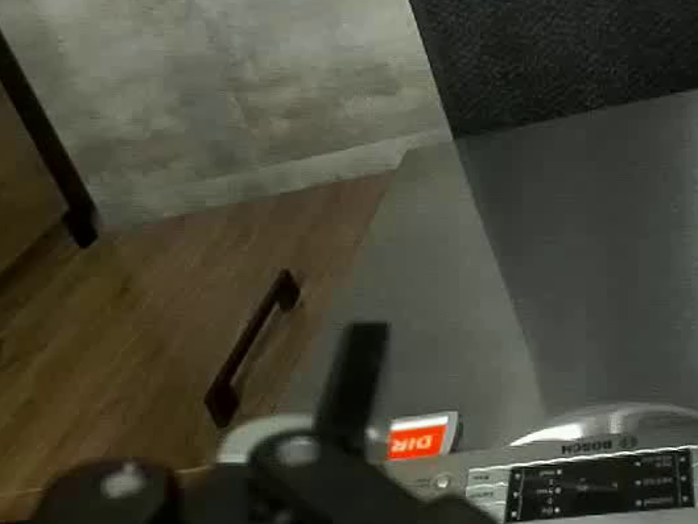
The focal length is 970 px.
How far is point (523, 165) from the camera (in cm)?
112.9
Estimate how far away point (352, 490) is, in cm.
10.8
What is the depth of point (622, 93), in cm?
126.6
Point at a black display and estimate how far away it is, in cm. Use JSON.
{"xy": [626, 482], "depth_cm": 61.2}
